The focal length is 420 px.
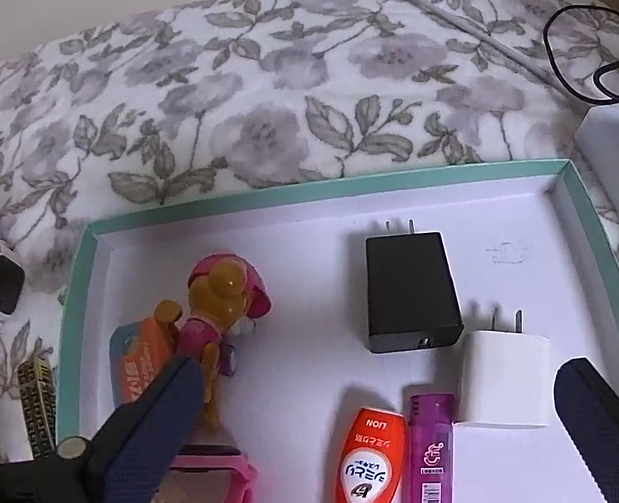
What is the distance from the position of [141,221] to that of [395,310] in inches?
5.94

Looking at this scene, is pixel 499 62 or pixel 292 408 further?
pixel 499 62

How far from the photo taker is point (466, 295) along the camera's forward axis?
20.4cm

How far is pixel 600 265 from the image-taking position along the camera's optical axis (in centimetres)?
18.0

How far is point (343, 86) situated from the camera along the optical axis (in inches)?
11.27

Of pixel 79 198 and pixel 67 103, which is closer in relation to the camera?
pixel 79 198

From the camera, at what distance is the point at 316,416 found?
0.623 ft

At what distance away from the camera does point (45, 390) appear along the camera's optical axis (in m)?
0.21

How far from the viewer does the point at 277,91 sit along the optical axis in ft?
0.96

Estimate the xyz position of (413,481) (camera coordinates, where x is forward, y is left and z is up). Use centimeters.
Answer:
(15.9, -4.1, -10.0)

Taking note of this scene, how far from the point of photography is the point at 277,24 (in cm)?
33.8

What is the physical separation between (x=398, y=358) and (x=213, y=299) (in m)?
0.09

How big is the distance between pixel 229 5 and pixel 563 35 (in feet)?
1.05

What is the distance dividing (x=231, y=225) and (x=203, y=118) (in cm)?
10.5

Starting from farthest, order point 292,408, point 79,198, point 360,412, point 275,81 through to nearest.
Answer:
point 275,81 > point 79,198 > point 292,408 > point 360,412

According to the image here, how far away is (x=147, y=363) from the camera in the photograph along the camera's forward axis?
0.19m

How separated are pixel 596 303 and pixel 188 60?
35.5 centimetres

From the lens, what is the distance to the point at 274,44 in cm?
32.3

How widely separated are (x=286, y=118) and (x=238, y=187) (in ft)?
0.21

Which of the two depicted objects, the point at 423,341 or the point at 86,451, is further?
the point at 423,341

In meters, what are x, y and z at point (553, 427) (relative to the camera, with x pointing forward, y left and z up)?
(0.166, -0.114, -0.087)

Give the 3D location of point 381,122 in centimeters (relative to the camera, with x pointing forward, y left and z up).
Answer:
(26.5, -4.6, 8.5)

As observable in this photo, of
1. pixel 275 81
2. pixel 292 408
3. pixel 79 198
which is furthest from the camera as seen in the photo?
pixel 275 81
